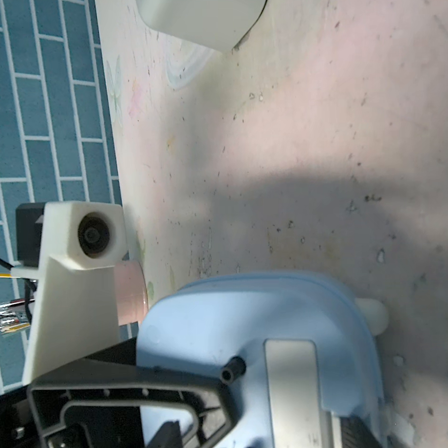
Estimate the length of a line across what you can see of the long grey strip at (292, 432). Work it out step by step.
Physical size: about 1.7 cm
Edge pixels: (273, 435), (327, 429)
Size in the image = sqrt((327 - 273)^2 + (435 - 429)^2) = 54 px
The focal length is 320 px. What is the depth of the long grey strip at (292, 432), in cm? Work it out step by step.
Depth = focal length * physical size / size in the image = 320 * 1.7 / 54 = 10.1 cm
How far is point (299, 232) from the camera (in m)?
0.152
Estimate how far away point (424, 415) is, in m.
0.109
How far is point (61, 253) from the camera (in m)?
0.145
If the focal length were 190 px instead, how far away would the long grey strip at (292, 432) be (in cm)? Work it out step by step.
Depth = focal length * physical size / size in the image = 190 * 1.7 / 54 = 6.0 cm
